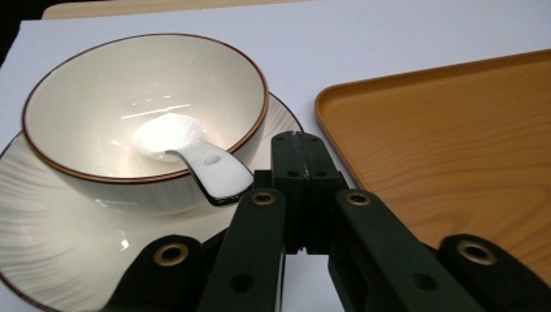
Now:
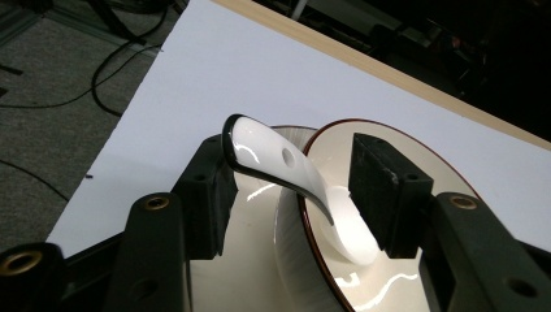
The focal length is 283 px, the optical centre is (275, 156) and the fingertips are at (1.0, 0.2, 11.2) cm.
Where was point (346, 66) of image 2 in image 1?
[195, 9]
